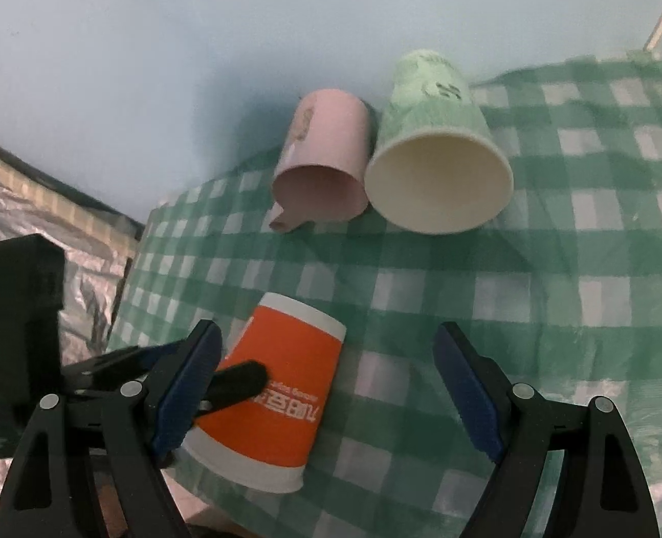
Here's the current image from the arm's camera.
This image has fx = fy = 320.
Give an estimate of the distance between the spot at x=376, y=490 and the spot at x=484, y=325.
[A] 12.3 cm
[B] 6.3 cm
A
Give an estimate of the distance between the spot at x=105, y=118 and the spot at x=240, y=149.
[A] 147.5 cm
[B] 21.2 cm
[C] 77.3 cm
[D] 40.5 cm
B
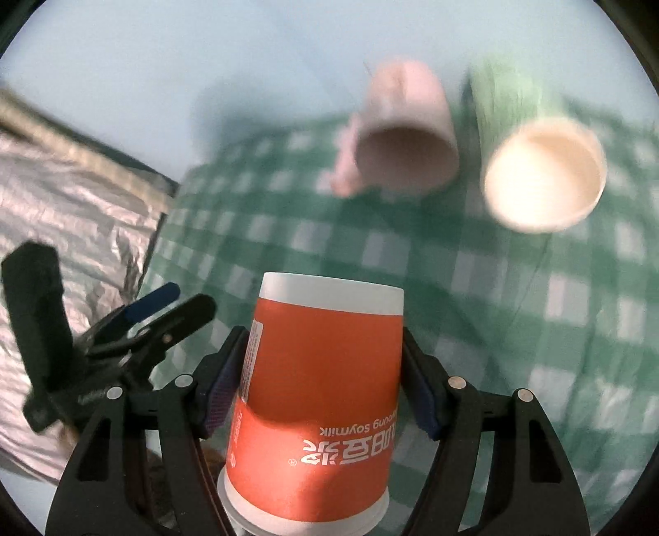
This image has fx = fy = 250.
Give an estimate of the distance between the spot at x=443, y=382 and the spot at x=299, y=219.
[A] 20.2 cm
[B] 35.0 cm
A
Give an estimate of the distance between the spot at x=502, y=375 and the spot at x=225, y=373.
[A] 28.1 cm
[B] 8.1 cm
[C] 4.4 cm
[D] 15.1 cm
D
